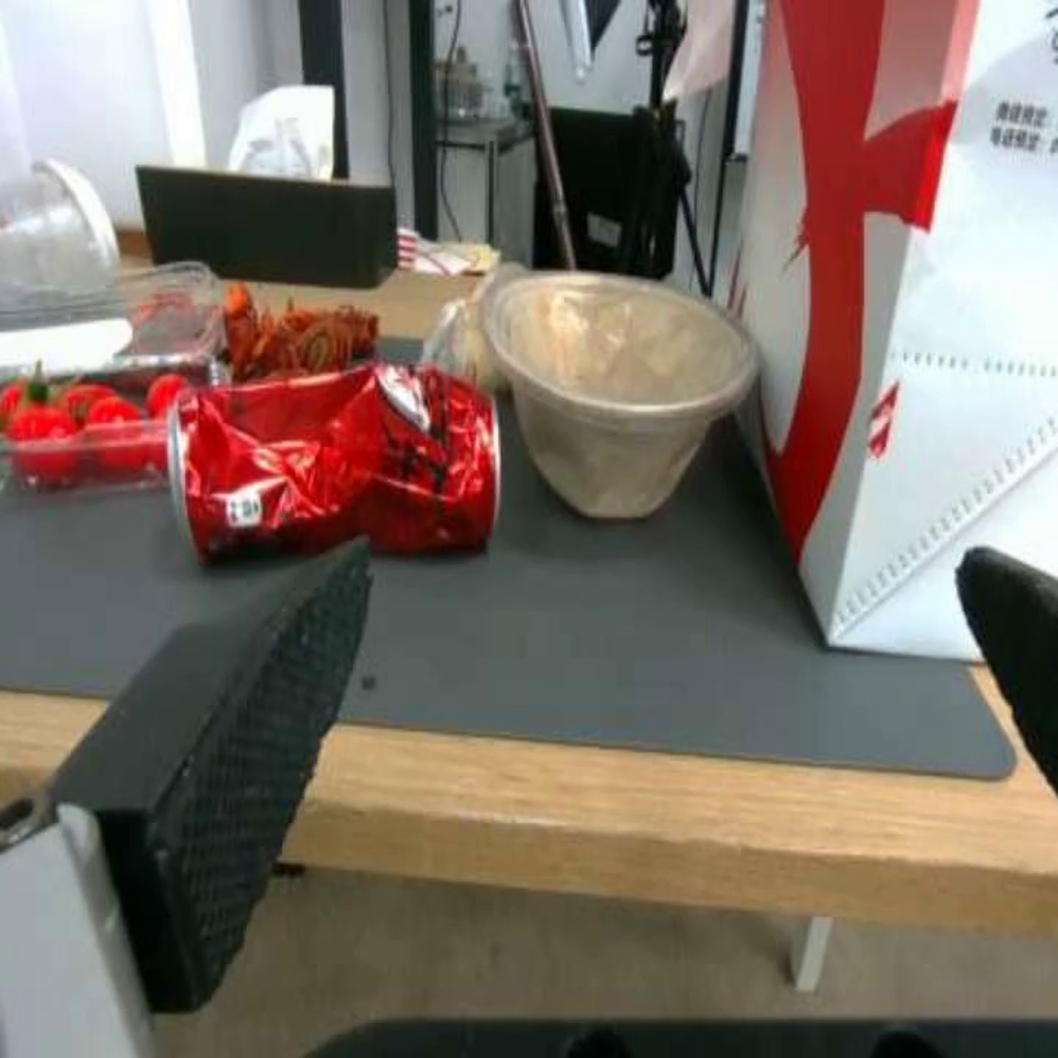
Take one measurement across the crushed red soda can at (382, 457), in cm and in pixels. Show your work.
Real span ≈ 13.3 cm
Edge pixels: (169, 465), (498, 454)
Span in the image = √((498 - 169)² + (465 - 454)²) = 329 px
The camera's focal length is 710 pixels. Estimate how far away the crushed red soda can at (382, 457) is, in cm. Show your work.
Depth = focal length · real span / span in the image = 710 · 13.3 / 329 = 28.7 cm
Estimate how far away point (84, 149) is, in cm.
75.4
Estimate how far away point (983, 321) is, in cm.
25.1
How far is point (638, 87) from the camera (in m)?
2.545
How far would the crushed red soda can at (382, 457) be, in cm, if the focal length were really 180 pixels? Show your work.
Depth = focal length · real span / span in the image = 180 · 13.3 / 329 = 7.3 cm
